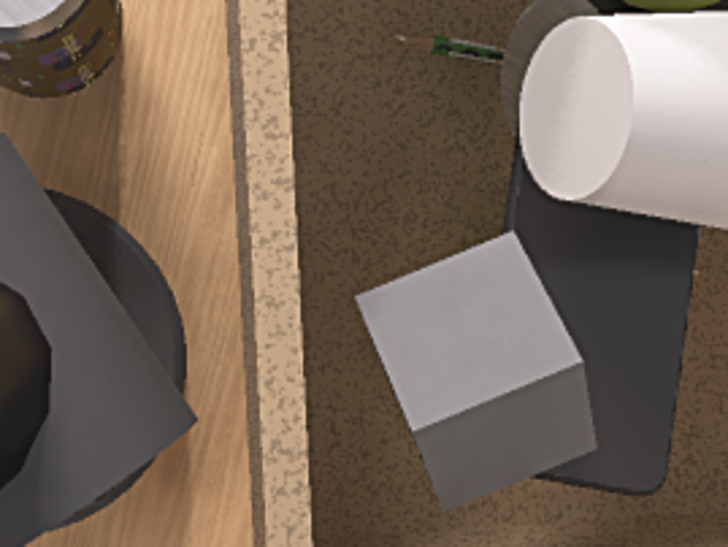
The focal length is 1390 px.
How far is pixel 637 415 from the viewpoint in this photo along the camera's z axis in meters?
0.47

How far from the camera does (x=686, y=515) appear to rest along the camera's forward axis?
1.986 feet

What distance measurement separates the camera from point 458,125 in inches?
23.85

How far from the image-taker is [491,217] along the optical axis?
60.6 cm

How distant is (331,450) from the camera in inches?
23.40

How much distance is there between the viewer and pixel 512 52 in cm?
54.0

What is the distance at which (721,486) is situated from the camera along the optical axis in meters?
0.61
